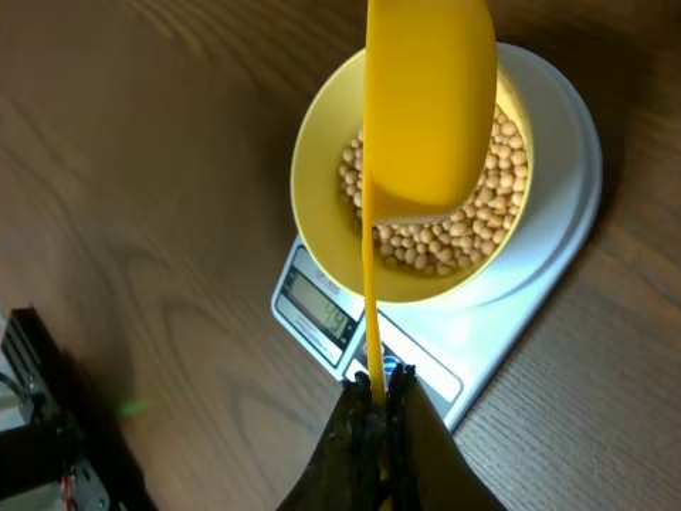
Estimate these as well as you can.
the spot at pixel <671, 361> camera distance ... 20.5 centimetres
the spot at pixel <440, 399>/the spot at pixel <667, 303> farther from lens ... The spot at pixel <440, 399>
depth to the spot at pixel <406, 119> ... 10.6 centimetres
depth to the spot at pixel <121, 95> ... 49.6 centimetres
